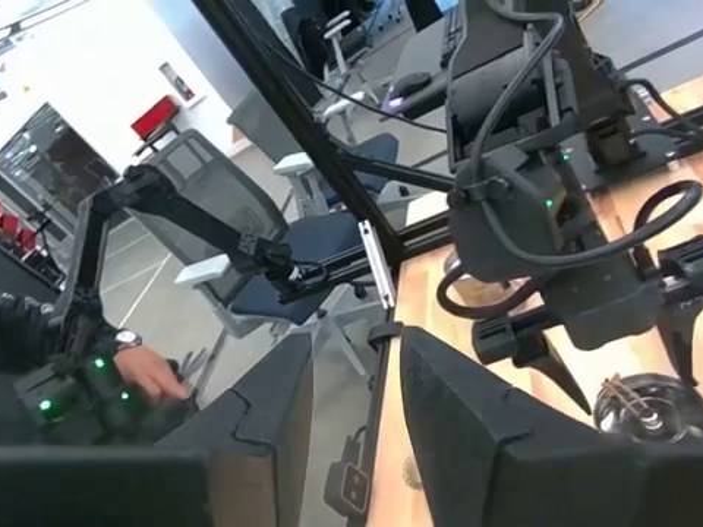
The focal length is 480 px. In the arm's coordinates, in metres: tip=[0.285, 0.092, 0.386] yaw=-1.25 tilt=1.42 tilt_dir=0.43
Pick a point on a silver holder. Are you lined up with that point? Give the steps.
Silver holder: at (648, 407)
Spot straight below the gripper: below the picture
Error right in the picture ~ 0.081 m
Error up in the picture ~ 0.169 m
Picture right, in the arm's axes = (cos(yaw), sin(yaw)) = (cos(-1.25), sin(-1.25)) = (0.315, -0.949)
Picture up, in the arm's axes = (-sin(yaw), cos(yaw)) = (0.949, 0.315)
Move = error right * picture right + error up * picture up = 0.081 * (0.315, -0.949) + 0.169 * (0.949, 0.315) = (0.186, -0.024) m
Target = tip + move = (0.285, 0.092) + (0.186, -0.024) = (0.471, 0.068) m
Distance to move = sqrt(0.186**2 + (-0.024)**2) = 0.188 m
Lined up (within 0.02 m)? 0.188 >= 0.02, so no
